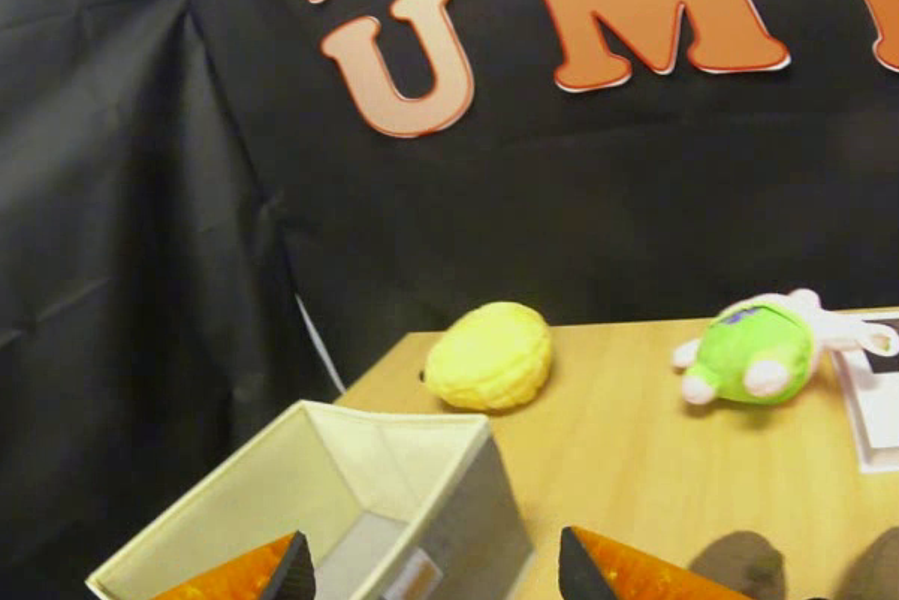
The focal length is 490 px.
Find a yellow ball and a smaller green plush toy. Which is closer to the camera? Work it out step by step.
Yellow ball: at (488, 362), depth ≈ 55.6 cm
Smaller green plush toy: at (748, 362), depth ≈ 37.7 cm
Compare the depths: 37.7 < 55.6
Closer: smaller green plush toy
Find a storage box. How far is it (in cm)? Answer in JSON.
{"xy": [382, 482], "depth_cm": 40.6}
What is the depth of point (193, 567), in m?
0.309
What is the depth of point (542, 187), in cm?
74.8
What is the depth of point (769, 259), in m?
0.596
